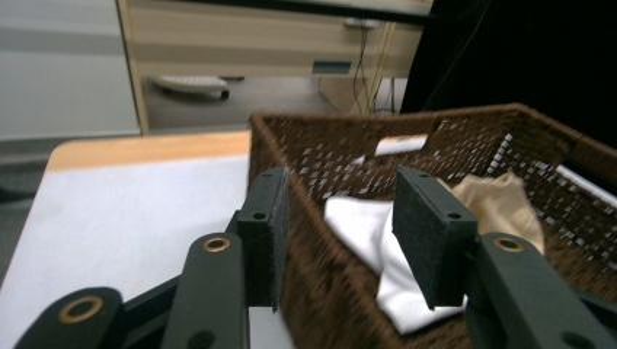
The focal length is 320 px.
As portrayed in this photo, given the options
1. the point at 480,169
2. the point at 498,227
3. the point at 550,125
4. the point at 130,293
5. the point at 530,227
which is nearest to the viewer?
the point at 130,293

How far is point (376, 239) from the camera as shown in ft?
1.026

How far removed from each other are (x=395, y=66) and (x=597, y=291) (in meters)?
1.614

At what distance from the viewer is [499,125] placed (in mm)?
435

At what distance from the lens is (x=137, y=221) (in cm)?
32.2

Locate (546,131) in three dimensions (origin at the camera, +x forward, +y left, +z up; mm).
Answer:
(400, -303, 55)

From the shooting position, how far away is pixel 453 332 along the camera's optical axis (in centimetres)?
26.5

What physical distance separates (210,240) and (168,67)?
1.469 m

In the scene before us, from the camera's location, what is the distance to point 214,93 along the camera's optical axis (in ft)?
6.615

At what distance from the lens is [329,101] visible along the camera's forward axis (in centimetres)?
219.3

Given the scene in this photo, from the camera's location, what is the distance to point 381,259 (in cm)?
28.8

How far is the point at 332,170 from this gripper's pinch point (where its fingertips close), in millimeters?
242

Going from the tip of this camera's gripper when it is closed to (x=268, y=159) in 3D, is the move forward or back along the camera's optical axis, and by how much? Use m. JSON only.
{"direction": "forward", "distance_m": 0.135}

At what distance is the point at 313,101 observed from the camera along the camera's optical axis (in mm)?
2164

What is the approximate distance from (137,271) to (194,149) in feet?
0.718

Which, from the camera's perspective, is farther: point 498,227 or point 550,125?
point 550,125

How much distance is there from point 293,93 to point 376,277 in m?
2.035

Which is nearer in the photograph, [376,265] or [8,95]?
[376,265]

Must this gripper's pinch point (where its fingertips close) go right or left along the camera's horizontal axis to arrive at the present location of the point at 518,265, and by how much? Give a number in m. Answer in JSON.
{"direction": "right", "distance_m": 0.031}

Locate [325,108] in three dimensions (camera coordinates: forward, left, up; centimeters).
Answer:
(209.0, -10.7, 43.9)

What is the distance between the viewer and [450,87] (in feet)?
4.947

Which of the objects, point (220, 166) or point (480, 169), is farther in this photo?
point (480, 169)

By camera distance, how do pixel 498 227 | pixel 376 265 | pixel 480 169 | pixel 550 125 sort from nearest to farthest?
pixel 376 265
pixel 498 227
pixel 550 125
pixel 480 169

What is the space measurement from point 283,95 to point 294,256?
203.2 centimetres

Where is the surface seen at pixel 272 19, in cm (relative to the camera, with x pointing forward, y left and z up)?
(137.6, 15.8, 67.9)

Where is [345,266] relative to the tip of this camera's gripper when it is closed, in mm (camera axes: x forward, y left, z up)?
(50, -9, -40)

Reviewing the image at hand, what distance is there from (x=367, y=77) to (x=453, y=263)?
178.0cm
